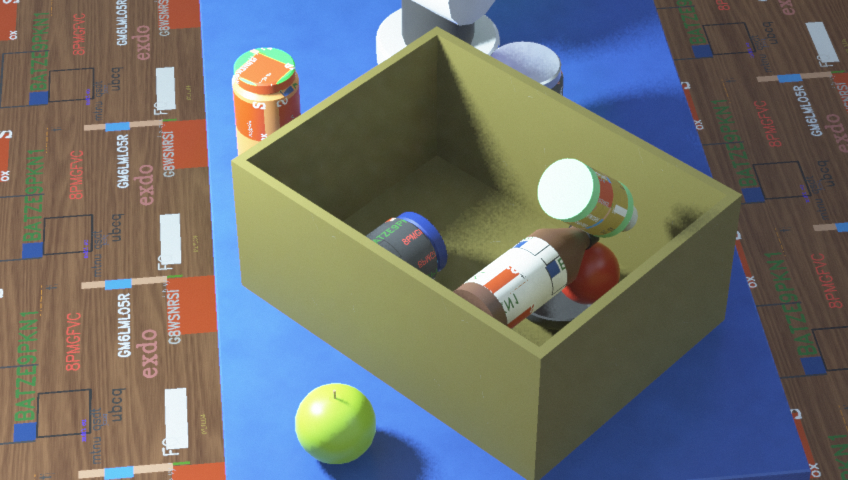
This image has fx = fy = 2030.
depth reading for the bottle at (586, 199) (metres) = 1.9
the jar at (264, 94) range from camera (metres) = 2.1
